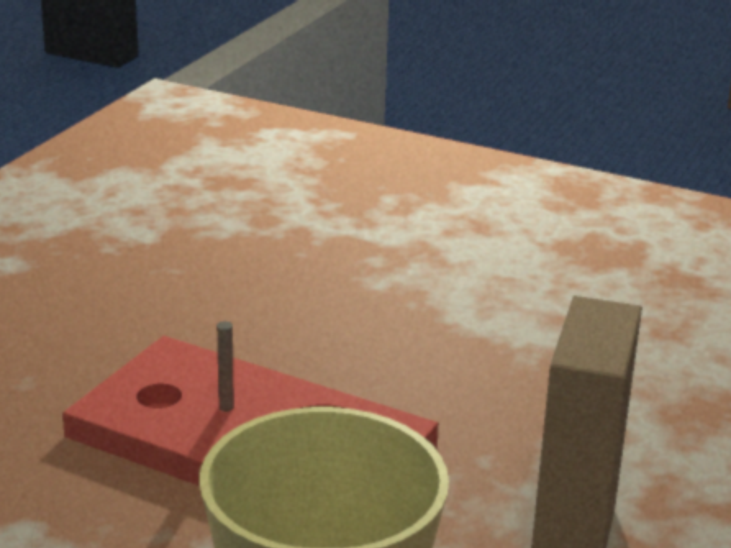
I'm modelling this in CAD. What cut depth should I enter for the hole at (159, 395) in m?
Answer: about 0.011 m
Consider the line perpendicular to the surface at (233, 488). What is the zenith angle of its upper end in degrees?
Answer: about 81°
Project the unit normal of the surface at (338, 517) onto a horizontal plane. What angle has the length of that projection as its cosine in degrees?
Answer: about 9°
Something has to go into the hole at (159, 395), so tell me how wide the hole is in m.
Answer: about 0.021 m
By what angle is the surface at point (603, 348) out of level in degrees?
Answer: about 0°
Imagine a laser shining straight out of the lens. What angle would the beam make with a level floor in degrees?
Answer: about 28°
